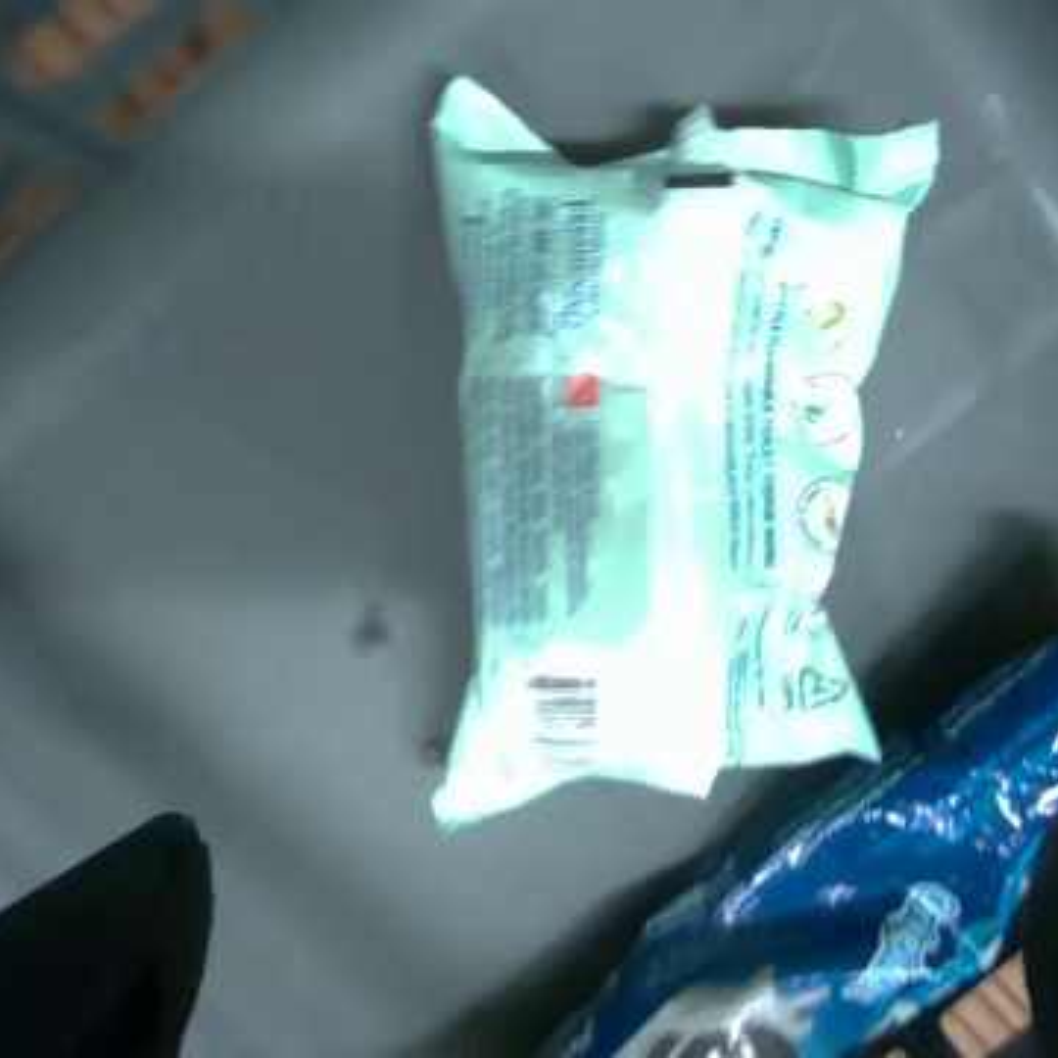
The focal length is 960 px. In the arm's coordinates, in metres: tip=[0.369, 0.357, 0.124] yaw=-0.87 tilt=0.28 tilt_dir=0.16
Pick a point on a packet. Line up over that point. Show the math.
Packet: pixel (674, 274)
Spot straight below the gripper: (542, 645)
Offset right in the image ≈ 0.021 m
Offset up in the image ≈ 0.061 m
Image right, in the arm's axes = (cos(yaw), sin(yaw)) = (cos(-0.87), sin(-0.87)) = (0.645, -0.764)
Image up, in the arm's axes = (-sin(yaw), cos(yaw)) = (0.764, 0.645)
Move = offset right * image right + offset up * image up = 0.021 * (0.645, -0.764) + 0.061 * (0.764, 0.645) = (0.060, 0.023) m
New position = tip + move = (0.369, 0.357) + (0.060, 0.023) = (0.429, 0.380) m
Distance to move = sqrt(0.060^2 + 0.023^2) = 0.064 m
Lined up to begin with (within 0.02 m)? 0.064 >= 0.02, so no
